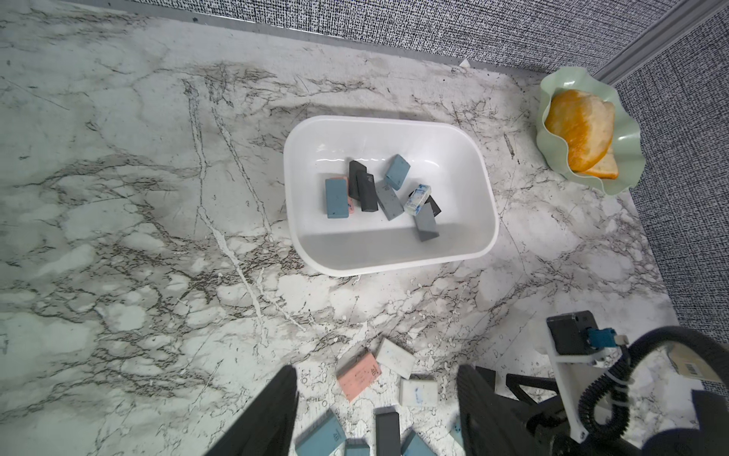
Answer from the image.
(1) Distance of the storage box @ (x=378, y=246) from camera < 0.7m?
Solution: Yes
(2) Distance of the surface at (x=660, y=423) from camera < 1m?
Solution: Yes
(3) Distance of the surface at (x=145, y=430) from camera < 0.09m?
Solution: No
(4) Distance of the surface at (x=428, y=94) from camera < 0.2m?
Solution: No
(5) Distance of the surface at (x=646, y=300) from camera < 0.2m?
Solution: No
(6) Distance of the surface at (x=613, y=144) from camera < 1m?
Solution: Yes
